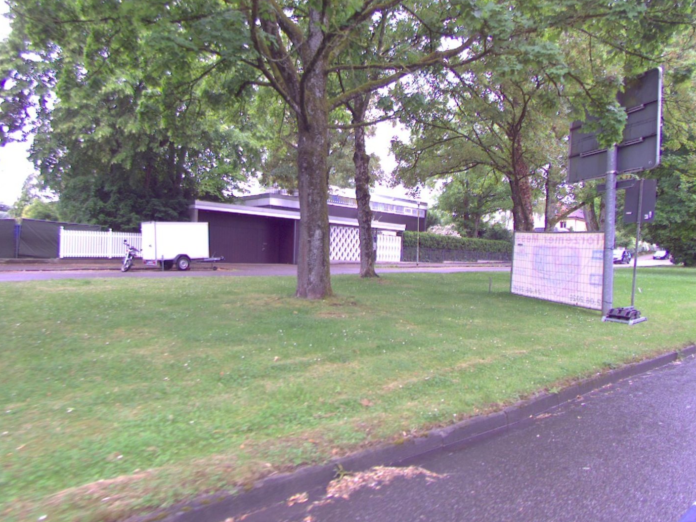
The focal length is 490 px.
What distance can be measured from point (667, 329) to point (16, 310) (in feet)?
37.8

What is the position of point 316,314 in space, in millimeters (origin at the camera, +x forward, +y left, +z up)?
(8808, 567, -917)

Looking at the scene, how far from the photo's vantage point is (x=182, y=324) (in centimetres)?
740

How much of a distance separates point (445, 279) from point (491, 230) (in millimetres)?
42132

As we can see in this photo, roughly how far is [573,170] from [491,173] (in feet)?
54.5

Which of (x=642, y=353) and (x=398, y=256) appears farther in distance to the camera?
(x=398, y=256)

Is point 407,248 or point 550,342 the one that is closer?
point 550,342

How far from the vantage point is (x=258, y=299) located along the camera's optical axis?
986 centimetres

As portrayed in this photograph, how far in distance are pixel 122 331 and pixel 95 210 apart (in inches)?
755

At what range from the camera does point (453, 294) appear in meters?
13.1

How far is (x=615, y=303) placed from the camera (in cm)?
1302

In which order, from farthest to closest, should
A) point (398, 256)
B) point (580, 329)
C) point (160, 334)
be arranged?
point (398, 256), point (580, 329), point (160, 334)

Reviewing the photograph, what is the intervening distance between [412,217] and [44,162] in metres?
35.1

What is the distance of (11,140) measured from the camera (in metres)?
25.2

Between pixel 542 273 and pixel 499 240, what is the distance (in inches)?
1598

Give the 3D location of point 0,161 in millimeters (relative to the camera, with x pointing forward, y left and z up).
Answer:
(36422, 26998, 7447)

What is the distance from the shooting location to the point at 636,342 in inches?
320

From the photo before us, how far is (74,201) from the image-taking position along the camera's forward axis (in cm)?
2594

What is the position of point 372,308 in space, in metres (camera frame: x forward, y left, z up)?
(9.73, -0.48, -0.91)

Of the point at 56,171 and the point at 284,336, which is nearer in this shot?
the point at 284,336

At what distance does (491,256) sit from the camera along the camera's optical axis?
51850mm

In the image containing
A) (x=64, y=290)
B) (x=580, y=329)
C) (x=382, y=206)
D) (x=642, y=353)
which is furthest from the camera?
(x=382, y=206)

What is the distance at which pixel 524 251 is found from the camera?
14.3 meters
